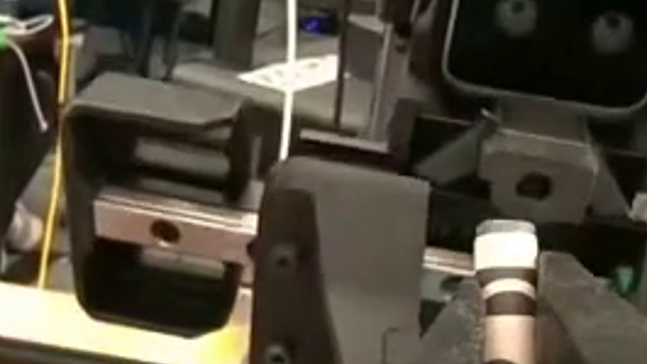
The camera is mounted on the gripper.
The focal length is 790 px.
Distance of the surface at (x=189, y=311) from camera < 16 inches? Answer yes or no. yes
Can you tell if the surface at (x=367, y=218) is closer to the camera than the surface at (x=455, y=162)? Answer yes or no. yes
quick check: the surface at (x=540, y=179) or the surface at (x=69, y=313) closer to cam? surface at (x=540, y=179)
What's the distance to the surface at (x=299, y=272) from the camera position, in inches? 5.8
